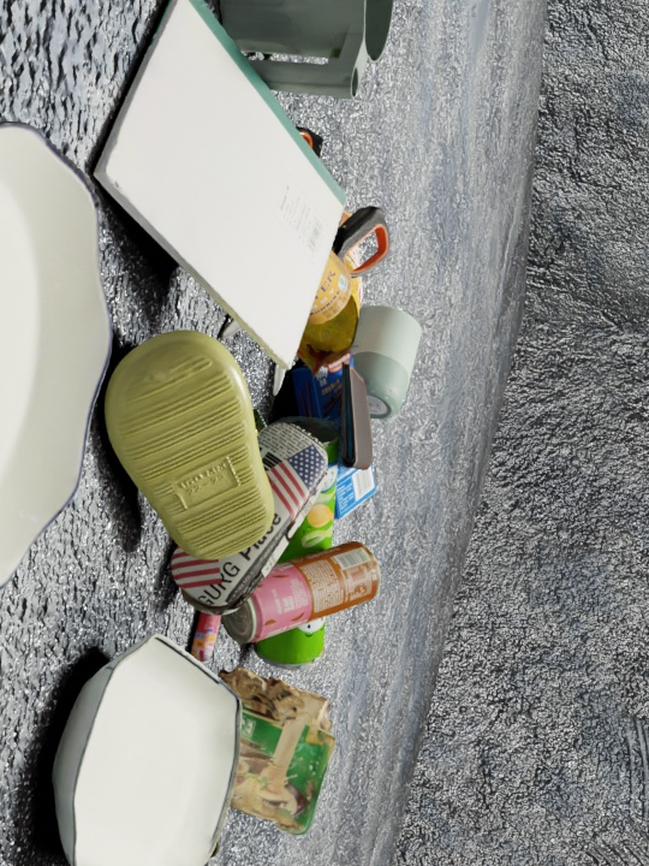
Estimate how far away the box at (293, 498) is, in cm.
85.0
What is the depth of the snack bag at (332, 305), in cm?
107.0
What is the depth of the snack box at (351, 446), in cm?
110.8
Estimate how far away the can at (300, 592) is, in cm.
97.9
